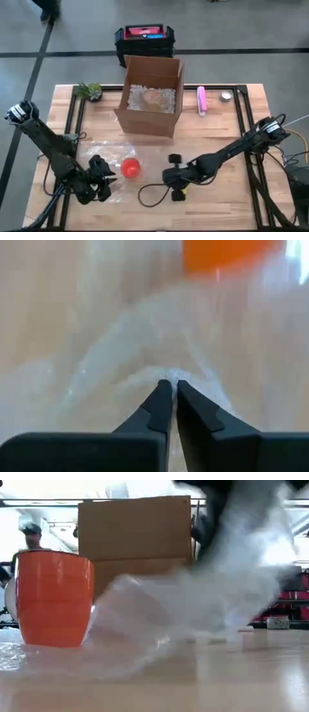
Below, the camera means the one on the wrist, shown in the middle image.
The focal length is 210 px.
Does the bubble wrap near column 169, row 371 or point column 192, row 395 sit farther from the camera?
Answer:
That's the bubble wrap near column 169, row 371.
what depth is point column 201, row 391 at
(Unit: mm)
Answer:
Roughly 193 mm.
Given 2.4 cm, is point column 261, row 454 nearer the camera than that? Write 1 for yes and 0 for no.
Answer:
0
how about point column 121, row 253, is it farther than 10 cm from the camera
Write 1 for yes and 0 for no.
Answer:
1
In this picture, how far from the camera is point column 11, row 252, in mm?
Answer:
Roughly 229 mm.
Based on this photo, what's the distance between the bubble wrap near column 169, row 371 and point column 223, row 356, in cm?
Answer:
It comes to 5.7 cm.
